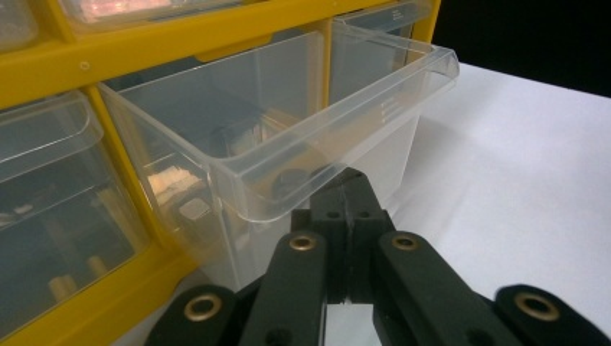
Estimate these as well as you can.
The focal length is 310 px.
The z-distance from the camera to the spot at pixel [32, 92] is 87 mm.
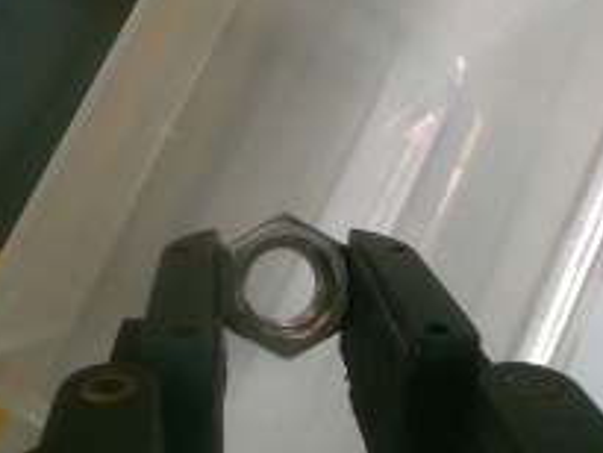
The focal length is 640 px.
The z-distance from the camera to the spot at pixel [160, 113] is 189 mm.
